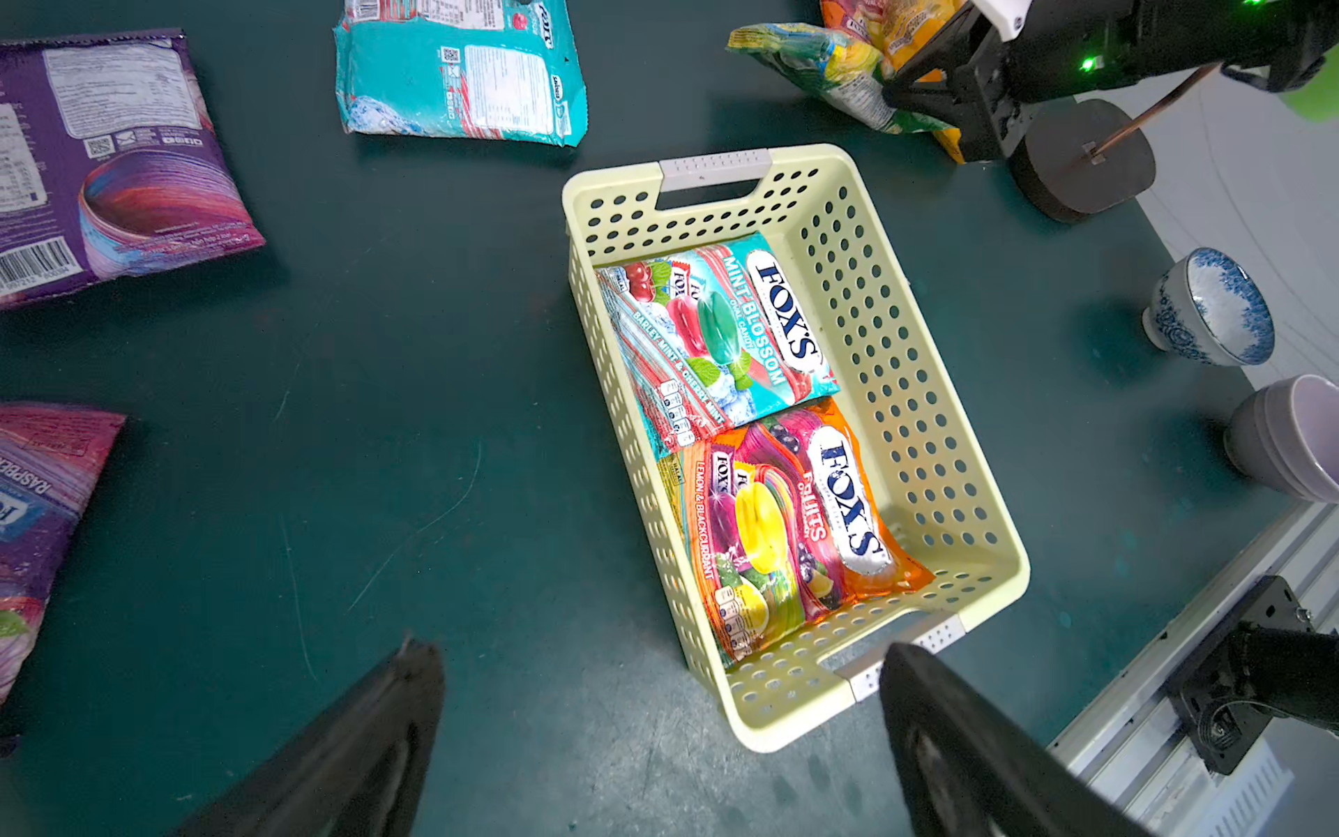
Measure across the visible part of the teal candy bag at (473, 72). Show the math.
Physical size ≈ 16.7 cm
Endpoints: (336, 72), (579, 72)
Size in pixels = 579 - 336 = 243 px
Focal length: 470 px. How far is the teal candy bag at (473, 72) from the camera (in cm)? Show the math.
Depth = focal length * physical size / size in pixels = 470 * 16.7 / 243 = 32.3 cm
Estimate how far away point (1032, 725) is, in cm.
34.6
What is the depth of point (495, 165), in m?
0.346
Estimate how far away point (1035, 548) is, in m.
0.386
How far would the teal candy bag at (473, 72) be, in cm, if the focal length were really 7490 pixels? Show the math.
Depth = focal length * physical size / size in pixels = 7490 * 16.7 / 243 = 514.7 cm
